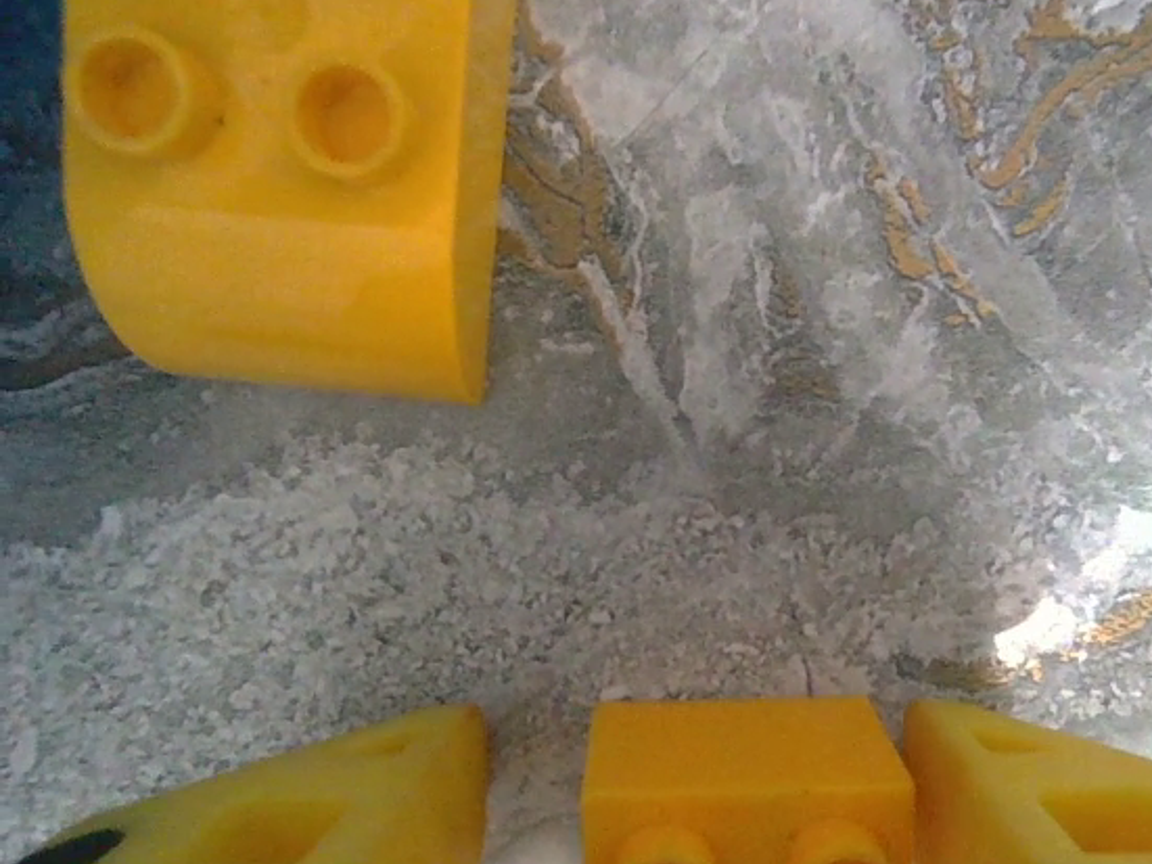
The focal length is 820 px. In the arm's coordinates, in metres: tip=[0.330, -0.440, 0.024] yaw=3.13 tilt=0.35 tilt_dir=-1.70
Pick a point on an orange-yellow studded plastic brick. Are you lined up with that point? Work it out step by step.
Orange-yellow studded plastic brick: pixel (285, 105)
Spot straight below the gripper: (690, 749)
Offset right in the image: about -0.033 m
Offset up in the image: about 0.064 m
Image right, in the arm's axes = (cos(yaw), sin(yaw)) = (cos(3.13), sin(3.13)) = (-1.000, 0.012)
Image up, in the arm's axes = (-sin(yaw), cos(yaw)) = (-0.012, -1.000)
Move = offset right * image right + offset up * image up = -0.033 * (-1.000, 0.012) + 0.064 * (-0.012, -1.000) = (0.032, -0.064) m
Target = tip + move = (0.330, -0.440) + (0.032, -0.064) = (0.362, -0.504) m
Length of the move = sqrt(0.032^2 + (-0.064)^2) = 0.072 m
Lined up (within 0.02 m)? 0.072 >= 0.02, so no
